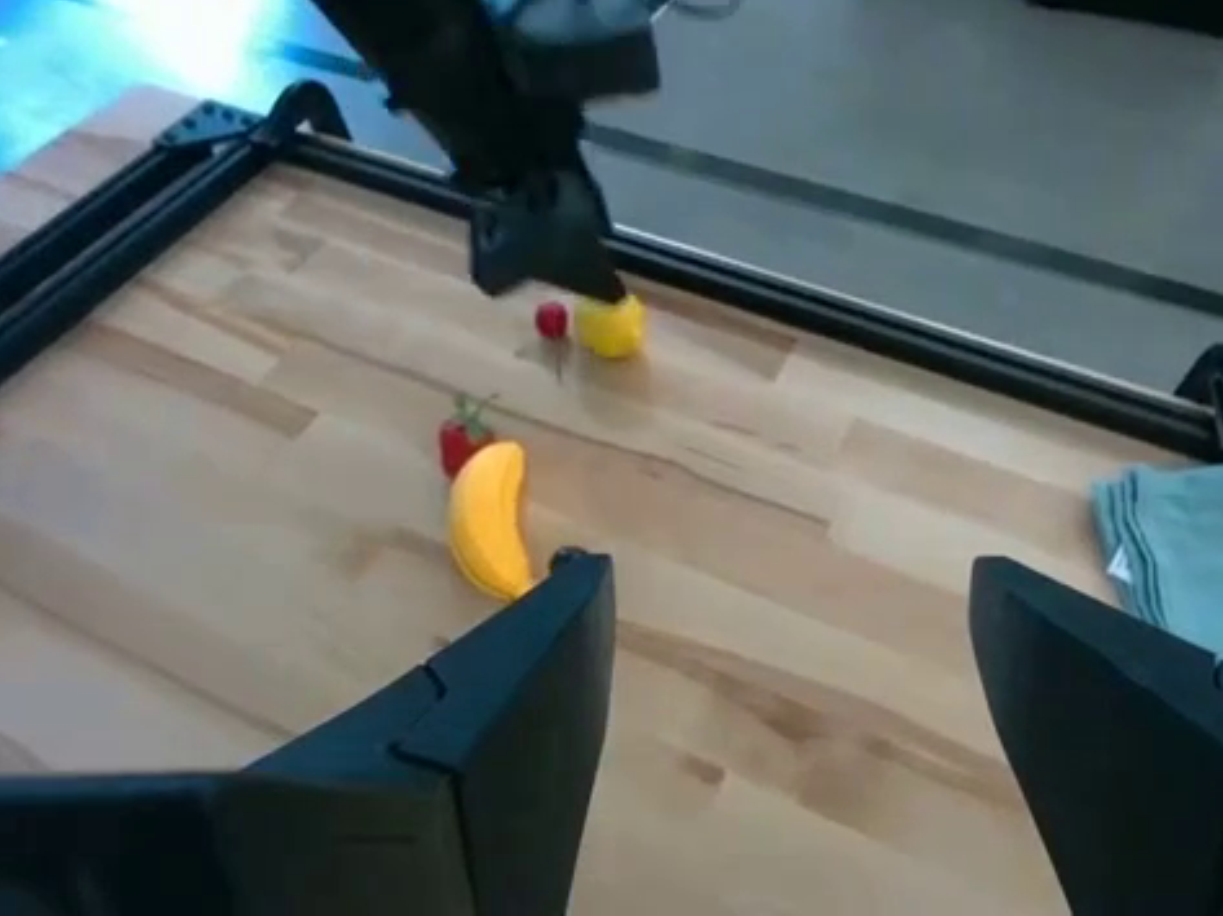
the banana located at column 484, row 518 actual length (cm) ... 8.2
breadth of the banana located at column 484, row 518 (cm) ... 3.4
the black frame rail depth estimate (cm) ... 56.1
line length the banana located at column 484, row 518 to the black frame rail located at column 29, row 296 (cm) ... 39.0
